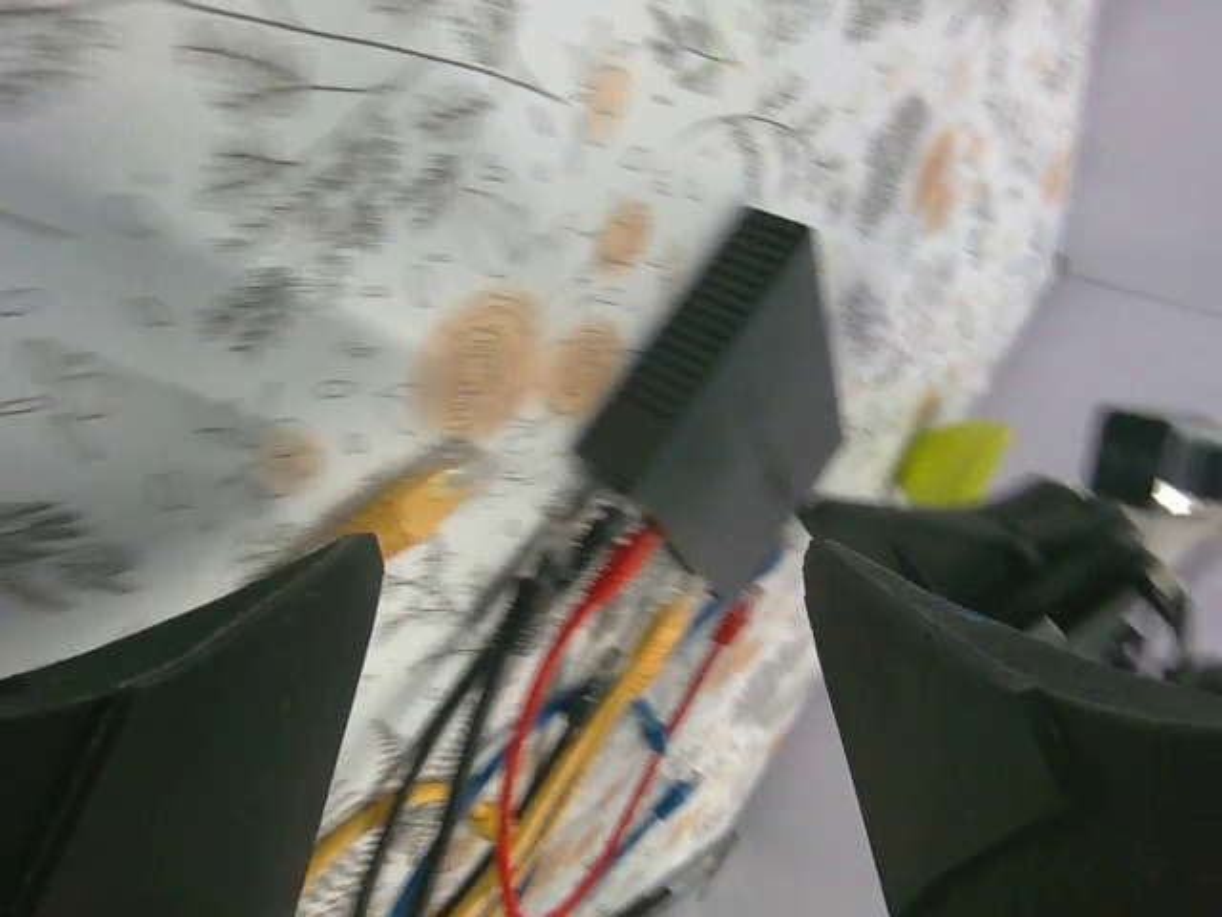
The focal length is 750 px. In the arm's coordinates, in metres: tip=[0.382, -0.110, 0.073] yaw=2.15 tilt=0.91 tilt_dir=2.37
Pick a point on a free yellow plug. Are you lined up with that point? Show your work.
Free yellow plug: pixel (409, 511)
Where the gripper would land if lowered vertically: (410, 447)
Gap right in the image ≈ -0.006 m
Gap up in the image ≈ -0.014 m
Image right, in the arm's axes = (cos(yaw), sin(yaw)) = (cos(2.15), sin(2.15)) = (-0.547, 0.837)
Image up, in the arm's axes = (-sin(yaw), cos(yaw)) = (-0.837, -0.547)
Move = gap right × image right + gap up × image up = -0.006 × (-0.547, 0.837) + (-0.014) × (-0.837, -0.547) = (0.015, 0.003) m
Target = tip + move = (0.382, -0.110) + (0.015, 0.003) = (0.397, -0.107) m
Distance to move = √(0.015² + 0.003²) = 0.015 m
Lined up (within 0.02 m)? 0.015 < 0.02, so yes
